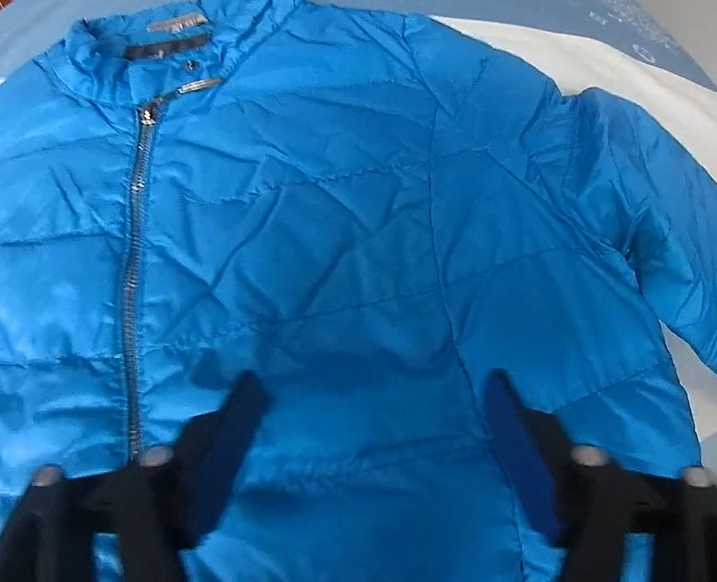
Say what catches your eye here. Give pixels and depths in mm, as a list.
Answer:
- bright blue quilted jacket [345,240]: 166 mm
- bed [634,65]: 290 mm

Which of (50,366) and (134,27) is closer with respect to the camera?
(50,366)

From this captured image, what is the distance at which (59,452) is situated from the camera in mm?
115

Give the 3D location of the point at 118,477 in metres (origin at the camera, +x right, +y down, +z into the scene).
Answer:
(-0.048, 0.037, 0.064)

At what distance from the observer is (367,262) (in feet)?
0.533

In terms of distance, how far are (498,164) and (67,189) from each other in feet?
0.730

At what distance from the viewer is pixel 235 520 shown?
11.4 cm

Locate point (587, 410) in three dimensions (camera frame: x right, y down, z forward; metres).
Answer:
(0.091, 0.049, 0.138)

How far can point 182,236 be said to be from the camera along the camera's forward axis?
0.531 feet

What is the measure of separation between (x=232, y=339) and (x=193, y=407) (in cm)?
2.9

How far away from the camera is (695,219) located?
17.4 centimetres

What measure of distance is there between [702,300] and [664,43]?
1.520 feet

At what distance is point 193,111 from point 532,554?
10.17 inches

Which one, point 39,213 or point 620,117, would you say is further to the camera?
point 620,117

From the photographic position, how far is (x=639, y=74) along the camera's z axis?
28.3cm

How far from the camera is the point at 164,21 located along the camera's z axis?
8.83 inches

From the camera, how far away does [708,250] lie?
16.7cm

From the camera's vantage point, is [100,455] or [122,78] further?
[122,78]
